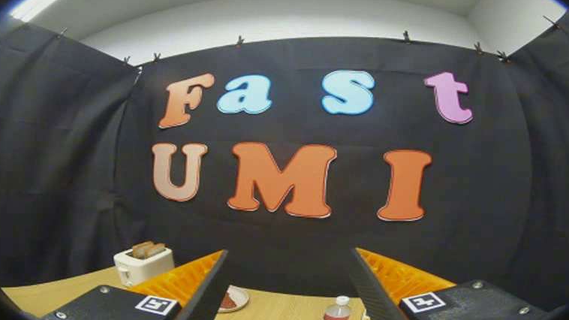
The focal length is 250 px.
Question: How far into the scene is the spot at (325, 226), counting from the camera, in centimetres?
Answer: 72.9 centimetres.

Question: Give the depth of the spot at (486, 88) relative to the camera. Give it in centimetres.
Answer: 68.8 centimetres.

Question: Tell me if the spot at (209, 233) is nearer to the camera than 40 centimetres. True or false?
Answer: False.

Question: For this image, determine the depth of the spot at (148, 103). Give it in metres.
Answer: 0.978 metres.

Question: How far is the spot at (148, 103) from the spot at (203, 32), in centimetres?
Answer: 79.1 centimetres.

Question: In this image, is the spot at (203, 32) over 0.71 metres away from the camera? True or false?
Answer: True.

